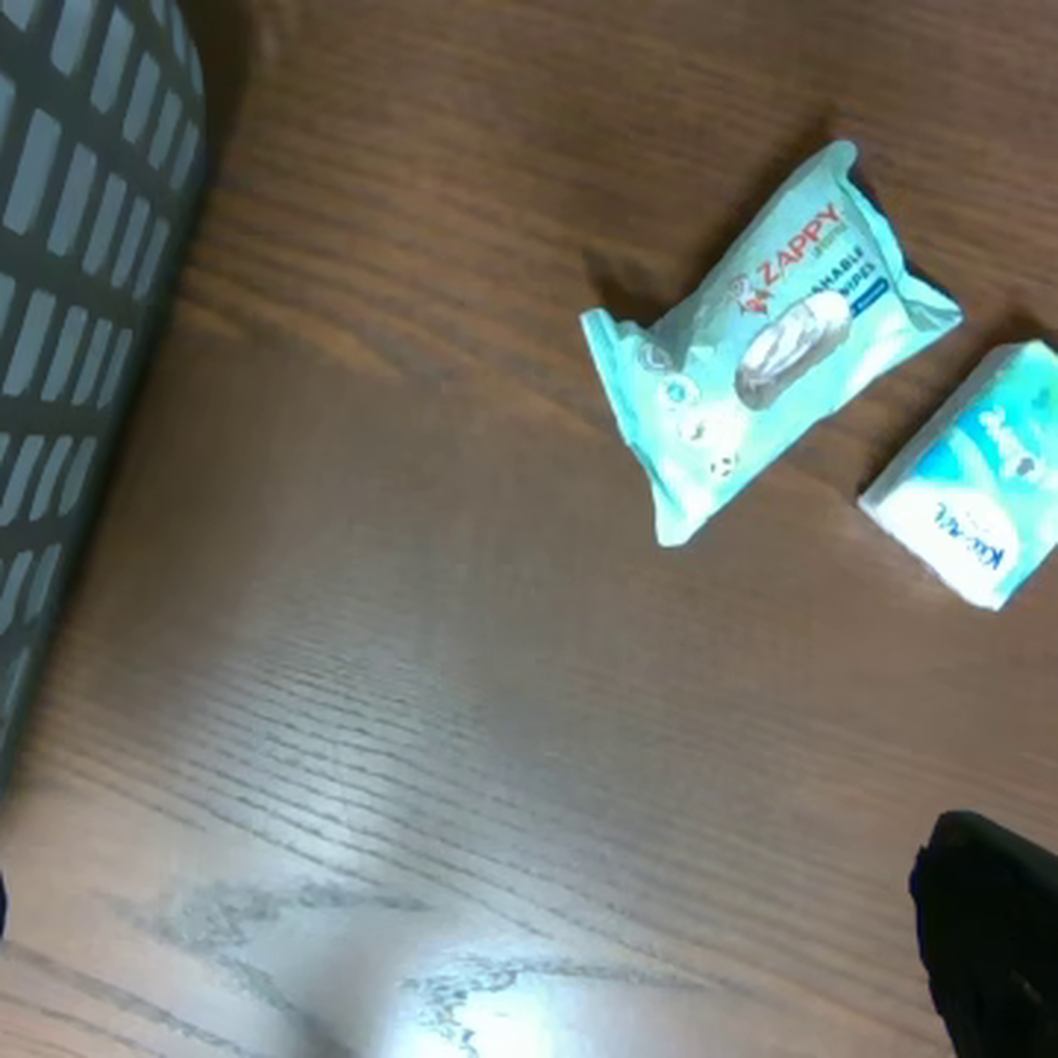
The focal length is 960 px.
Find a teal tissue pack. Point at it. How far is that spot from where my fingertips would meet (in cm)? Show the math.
Where the fingertips would meet: pixel (438, 868), depth: about 9.5 cm
Teal tissue pack: pixel (809, 312), depth: about 29.6 cm
Ahead = object depth - fingertip depth = 29.6 - 9.5 = 20.1 cm
Right of the fingertips: about 11.3 cm
Down from the fingertips: about -10.1 cm
Distance = sqrt(ahead^2 + right^2 + down^2) = sqrt(20.1^2 + 11.3^2 + (-10.1)^2) = 25.2 cm
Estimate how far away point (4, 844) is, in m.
0.36
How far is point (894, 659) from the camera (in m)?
0.34
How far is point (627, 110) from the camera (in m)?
0.34
